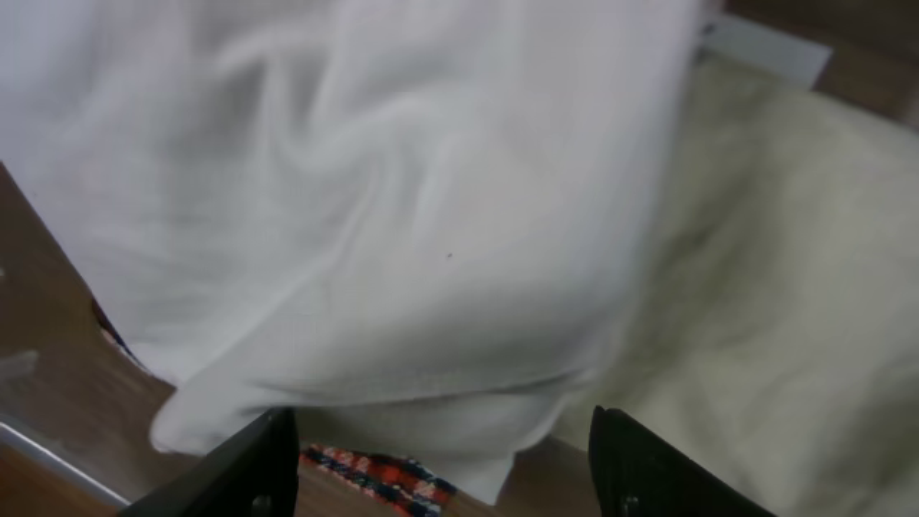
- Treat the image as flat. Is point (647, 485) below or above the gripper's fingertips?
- Below
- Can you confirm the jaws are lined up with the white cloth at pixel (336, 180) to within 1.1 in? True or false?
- False
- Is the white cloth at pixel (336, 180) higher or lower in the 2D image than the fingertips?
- Higher
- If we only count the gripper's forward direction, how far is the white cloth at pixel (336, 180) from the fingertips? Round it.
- Approx. 2 in
